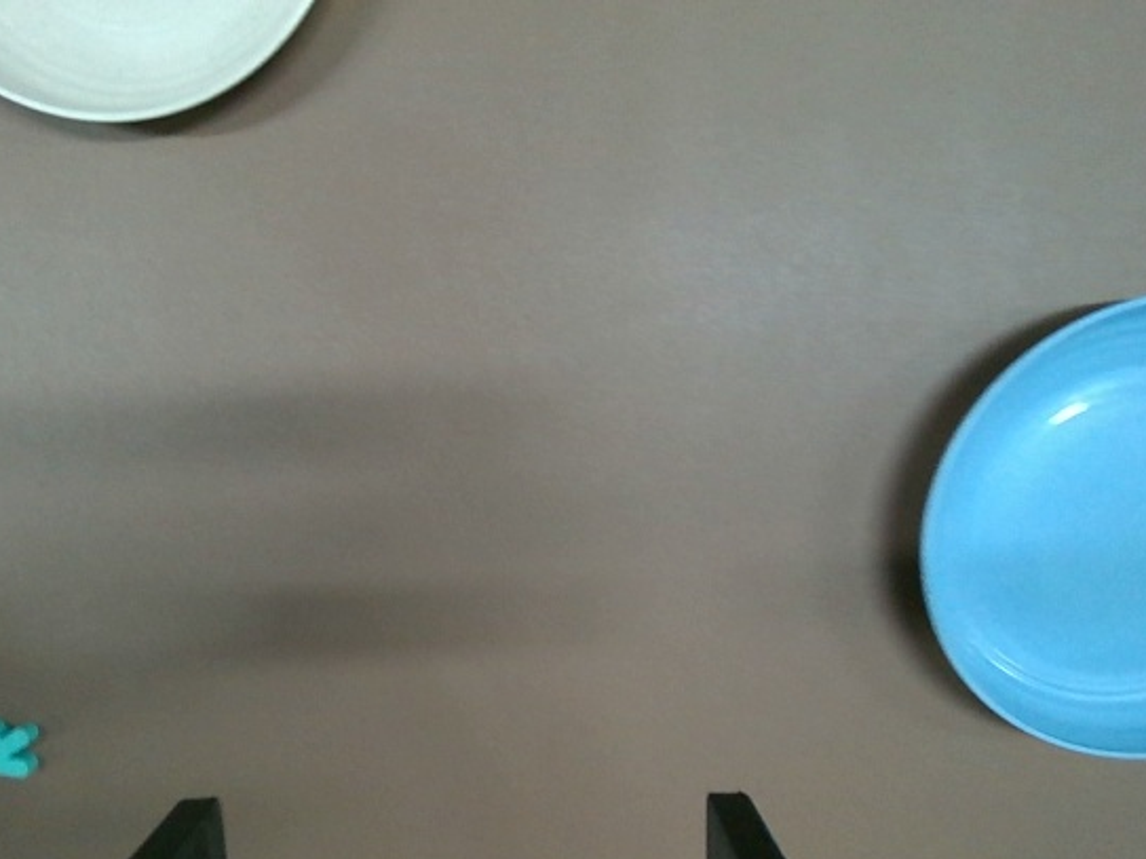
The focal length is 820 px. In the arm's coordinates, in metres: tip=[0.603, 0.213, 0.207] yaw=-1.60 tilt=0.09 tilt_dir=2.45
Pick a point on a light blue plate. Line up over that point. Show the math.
Light blue plate: at (1058, 511)
Going straight down, the gripper lands at: (519, 556)
Offset right in the picture ≈ 0.234 m
Offset up in the picture ≈ 0.019 m
Picture right, in the arm's axes = (cos(yaw), sin(yaw)) = (cos(-1.60), sin(-1.60)) = (-0.029, -1.000)
Picture up, in the arm's axes = (-sin(yaw), cos(yaw)) = (1.000, -0.029)
Move = offset right × picture right + offset up × picture up = 0.234 × (-0.029, -1.000) + 0.019 × (1.000, -0.029) = (0.012, -0.235) m
New position = tip + move = (0.603, 0.213) + (0.012, -0.235) = (0.615, -0.022) m
Distance to move = √(0.012² + (-0.235)²) = 0.235 m
Already lined up (within 0.02 m)? 0.235 ≥ 0.02, so no
